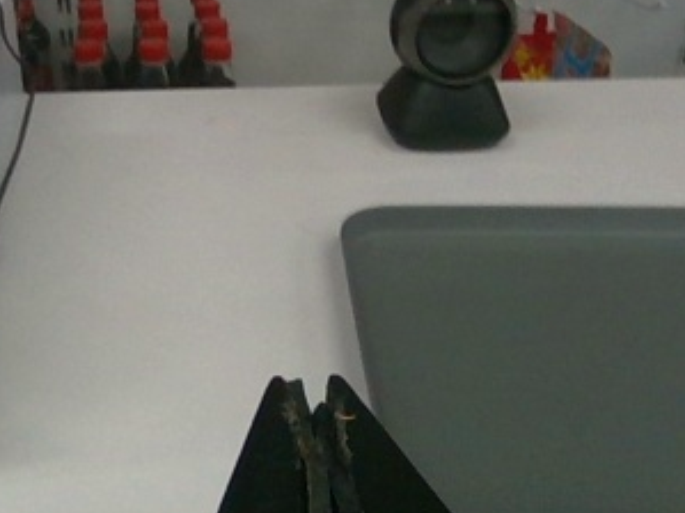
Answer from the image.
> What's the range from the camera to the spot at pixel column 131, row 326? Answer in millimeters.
502 millimeters
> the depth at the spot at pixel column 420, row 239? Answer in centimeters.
59.0 centimeters
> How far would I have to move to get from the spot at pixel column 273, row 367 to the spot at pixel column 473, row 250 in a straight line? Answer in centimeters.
16.4 centimeters
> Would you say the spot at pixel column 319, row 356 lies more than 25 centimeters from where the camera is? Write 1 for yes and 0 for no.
1
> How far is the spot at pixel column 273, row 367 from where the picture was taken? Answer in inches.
19.1 inches
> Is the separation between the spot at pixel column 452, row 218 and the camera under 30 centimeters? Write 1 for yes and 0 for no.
0
